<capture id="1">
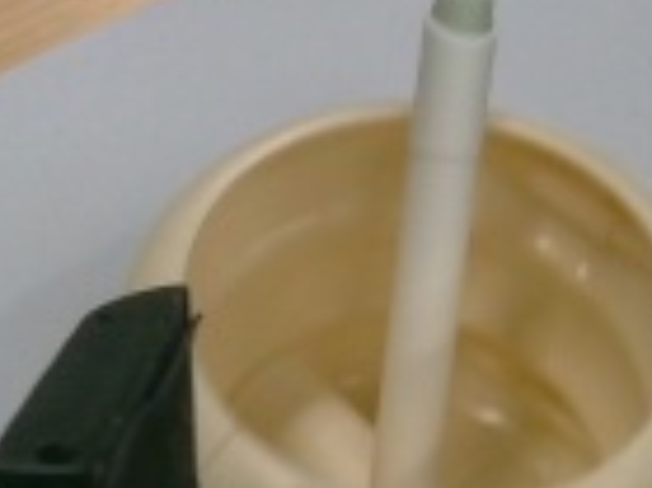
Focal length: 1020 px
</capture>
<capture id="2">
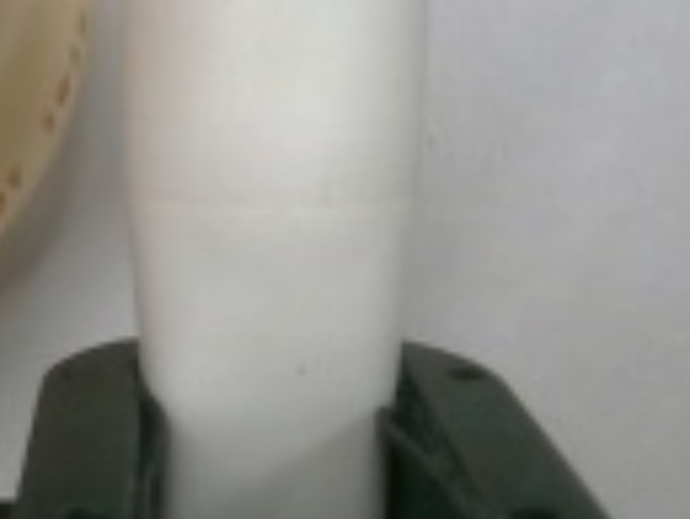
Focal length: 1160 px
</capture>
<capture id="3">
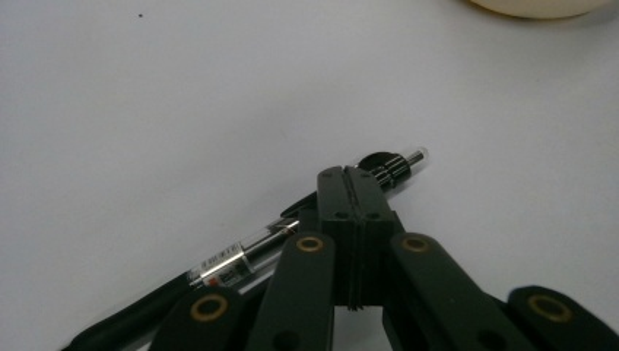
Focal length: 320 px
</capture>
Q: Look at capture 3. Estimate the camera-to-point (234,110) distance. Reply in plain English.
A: It's 14.9 cm away.
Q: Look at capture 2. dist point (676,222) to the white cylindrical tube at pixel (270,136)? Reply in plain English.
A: Around 10.5 cm.
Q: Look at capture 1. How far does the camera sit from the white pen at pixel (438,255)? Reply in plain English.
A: It's about 17.7 cm away.
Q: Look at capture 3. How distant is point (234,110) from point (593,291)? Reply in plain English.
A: approx 15.1 cm
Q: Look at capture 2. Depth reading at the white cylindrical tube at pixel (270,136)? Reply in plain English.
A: 8.2 cm or so.
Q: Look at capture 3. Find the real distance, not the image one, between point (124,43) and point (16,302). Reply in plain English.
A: Roughly 13.9 cm.
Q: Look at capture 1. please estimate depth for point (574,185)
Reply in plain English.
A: Depth: 18.4 cm.
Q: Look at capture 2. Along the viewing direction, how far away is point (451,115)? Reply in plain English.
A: Approximately 17.5 cm.
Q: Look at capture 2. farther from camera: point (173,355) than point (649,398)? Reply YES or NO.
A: NO
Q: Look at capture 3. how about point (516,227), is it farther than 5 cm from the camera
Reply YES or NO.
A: YES
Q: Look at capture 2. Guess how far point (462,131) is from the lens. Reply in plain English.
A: Depth: 17.5 cm.
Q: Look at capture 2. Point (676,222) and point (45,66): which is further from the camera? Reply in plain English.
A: Point (676,222) is the farther one.
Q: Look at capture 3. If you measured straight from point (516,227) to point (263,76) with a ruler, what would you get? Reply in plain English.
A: Close to 12.7 cm.
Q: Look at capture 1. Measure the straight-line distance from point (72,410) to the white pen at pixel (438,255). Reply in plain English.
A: roughly 10.7 cm
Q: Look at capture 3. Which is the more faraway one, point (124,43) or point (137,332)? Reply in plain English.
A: The farther one is point (124,43).
